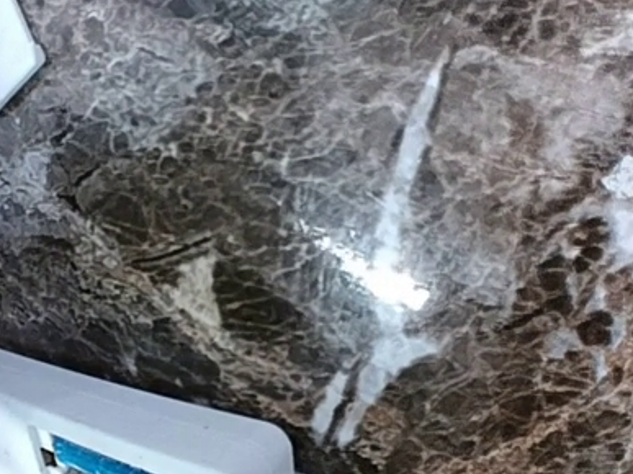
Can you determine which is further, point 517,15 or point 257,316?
point 257,316

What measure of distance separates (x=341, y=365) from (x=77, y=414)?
0.057 meters

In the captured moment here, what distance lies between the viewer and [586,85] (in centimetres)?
7.1

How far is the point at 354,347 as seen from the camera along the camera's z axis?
96 mm

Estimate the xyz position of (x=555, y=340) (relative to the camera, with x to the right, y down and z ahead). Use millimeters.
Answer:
(37, 15, 81)

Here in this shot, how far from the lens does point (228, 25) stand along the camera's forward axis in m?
0.090

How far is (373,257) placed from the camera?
9.1cm

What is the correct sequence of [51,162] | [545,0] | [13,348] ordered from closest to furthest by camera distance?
[545,0] < [51,162] < [13,348]

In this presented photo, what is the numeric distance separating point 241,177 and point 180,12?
32 mm

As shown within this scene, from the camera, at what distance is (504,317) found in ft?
0.275

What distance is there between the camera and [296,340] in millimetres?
101

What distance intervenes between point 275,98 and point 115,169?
0.040 metres

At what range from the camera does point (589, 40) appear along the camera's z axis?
0.226 ft

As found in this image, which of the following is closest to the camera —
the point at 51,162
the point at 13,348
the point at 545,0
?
the point at 545,0

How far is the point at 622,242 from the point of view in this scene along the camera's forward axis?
7.4 cm

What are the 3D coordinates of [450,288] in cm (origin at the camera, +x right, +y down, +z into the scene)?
(2.1, 0.8, 8.6)

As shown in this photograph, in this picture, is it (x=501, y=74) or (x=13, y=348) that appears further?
(x=13, y=348)

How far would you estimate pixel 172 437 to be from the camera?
10.0 centimetres

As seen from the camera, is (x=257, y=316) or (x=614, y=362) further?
(x=257, y=316)

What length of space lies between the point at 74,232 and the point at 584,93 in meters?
0.106

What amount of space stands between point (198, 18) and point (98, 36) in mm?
25

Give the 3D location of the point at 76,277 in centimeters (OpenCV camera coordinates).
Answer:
(-5.6, 0.9, 12.2)

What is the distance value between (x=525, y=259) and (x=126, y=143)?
7.7 centimetres
